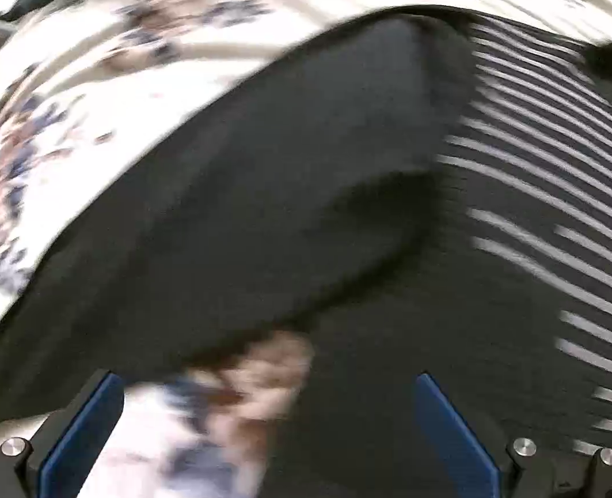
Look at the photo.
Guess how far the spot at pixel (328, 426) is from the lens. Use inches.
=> 6
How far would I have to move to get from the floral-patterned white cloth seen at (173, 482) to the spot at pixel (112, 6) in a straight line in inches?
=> 22
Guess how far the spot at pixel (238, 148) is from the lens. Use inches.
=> 9
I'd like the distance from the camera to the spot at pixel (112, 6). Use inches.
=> 14
